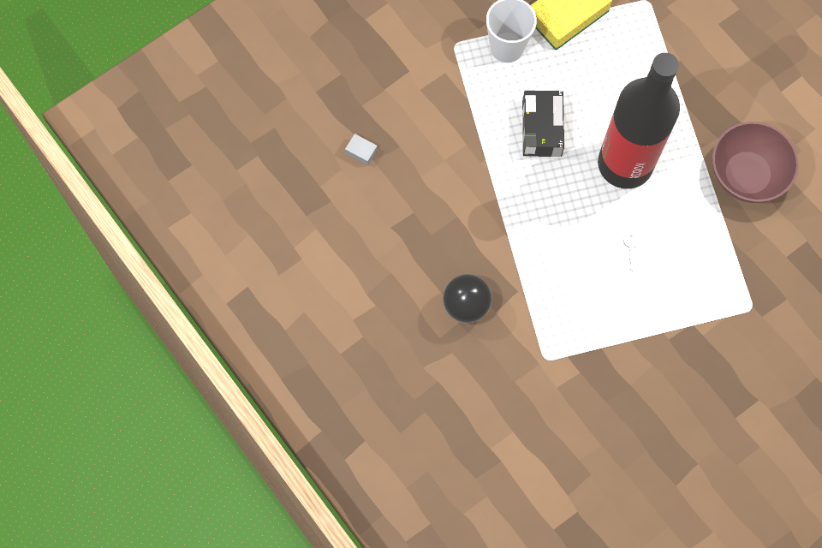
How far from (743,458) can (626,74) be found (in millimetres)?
547

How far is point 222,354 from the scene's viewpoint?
1.826 metres

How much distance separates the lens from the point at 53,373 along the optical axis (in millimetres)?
2532

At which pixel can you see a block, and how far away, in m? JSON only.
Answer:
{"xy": [360, 149], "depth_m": 1.894}

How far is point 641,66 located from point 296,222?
20.58 inches

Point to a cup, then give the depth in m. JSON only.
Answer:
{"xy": [509, 28], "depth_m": 1.951}

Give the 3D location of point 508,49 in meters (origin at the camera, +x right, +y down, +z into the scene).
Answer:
(0.130, -0.301, 1.897)

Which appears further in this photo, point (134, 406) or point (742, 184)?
point (134, 406)

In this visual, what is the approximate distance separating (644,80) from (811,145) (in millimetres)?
354

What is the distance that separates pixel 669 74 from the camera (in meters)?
1.617

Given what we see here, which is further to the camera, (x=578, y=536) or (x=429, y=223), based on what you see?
(x=429, y=223)

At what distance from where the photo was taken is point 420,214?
74.21 inches

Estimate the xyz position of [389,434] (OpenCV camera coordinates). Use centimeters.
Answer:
(-2.8, 20.4, 179.6)

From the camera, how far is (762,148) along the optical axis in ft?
6.248

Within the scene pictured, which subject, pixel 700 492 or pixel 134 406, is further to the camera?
pixel 134 406

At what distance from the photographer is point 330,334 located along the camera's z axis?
1.835 meters

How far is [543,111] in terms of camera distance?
6.209ft

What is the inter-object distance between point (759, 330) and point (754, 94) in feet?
1.102

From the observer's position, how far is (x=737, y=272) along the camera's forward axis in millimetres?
1863
